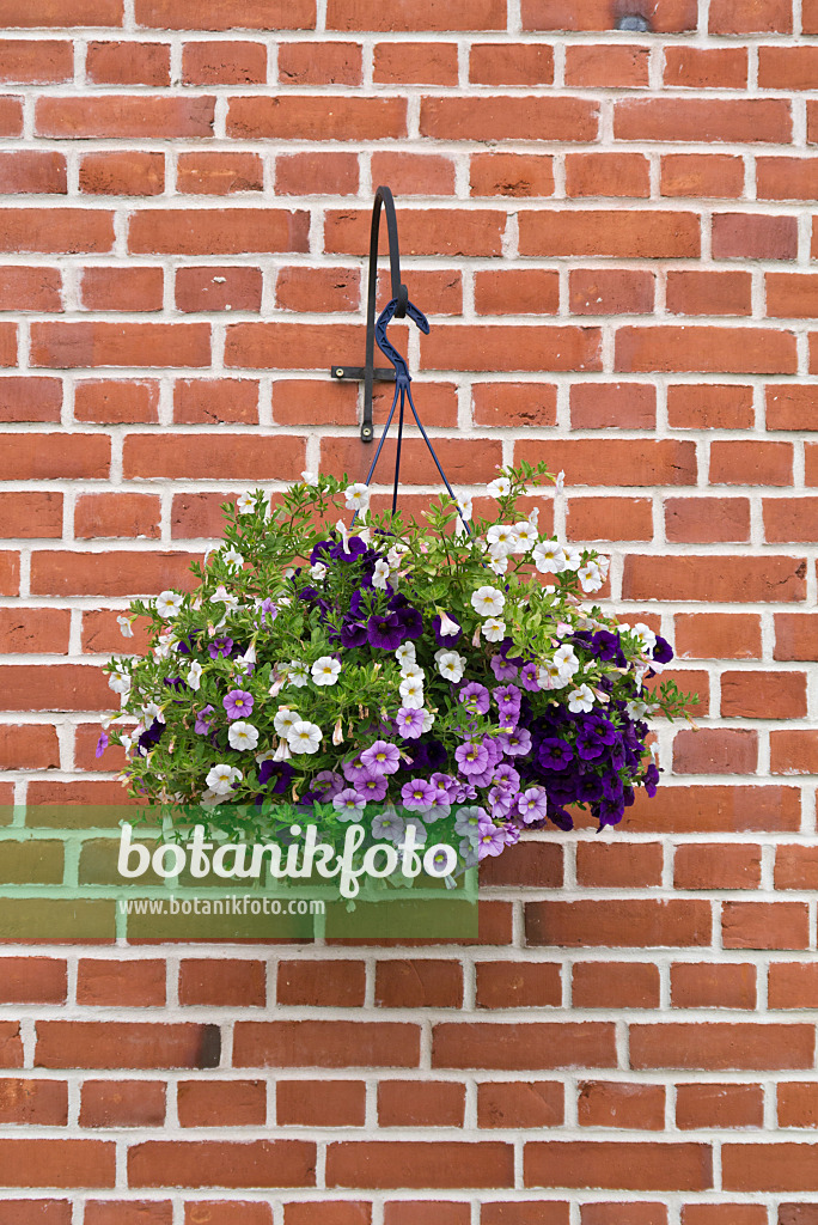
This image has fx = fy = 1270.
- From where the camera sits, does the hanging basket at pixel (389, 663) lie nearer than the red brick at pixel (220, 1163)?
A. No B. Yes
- B
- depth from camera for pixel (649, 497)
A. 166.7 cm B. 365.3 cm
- A
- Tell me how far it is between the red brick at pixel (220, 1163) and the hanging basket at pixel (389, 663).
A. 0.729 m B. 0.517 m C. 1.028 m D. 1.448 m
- A
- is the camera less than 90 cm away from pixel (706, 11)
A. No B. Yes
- A
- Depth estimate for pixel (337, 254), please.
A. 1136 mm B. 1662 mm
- B
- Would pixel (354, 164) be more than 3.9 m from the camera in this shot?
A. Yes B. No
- B
